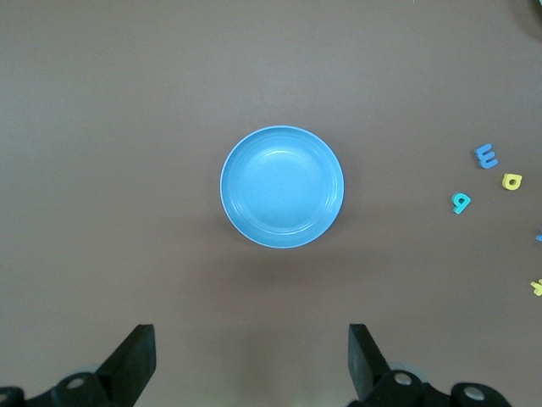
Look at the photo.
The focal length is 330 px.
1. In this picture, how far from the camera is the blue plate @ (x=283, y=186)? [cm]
approximately 54.0cm
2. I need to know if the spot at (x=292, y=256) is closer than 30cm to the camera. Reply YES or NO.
NO
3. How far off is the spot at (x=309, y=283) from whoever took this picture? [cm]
approximately 57.8cm
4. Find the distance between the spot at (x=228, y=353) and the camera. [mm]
approximately 613mm
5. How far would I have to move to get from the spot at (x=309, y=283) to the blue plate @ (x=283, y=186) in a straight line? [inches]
approximately 7.0in
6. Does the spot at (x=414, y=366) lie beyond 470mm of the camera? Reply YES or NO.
YES
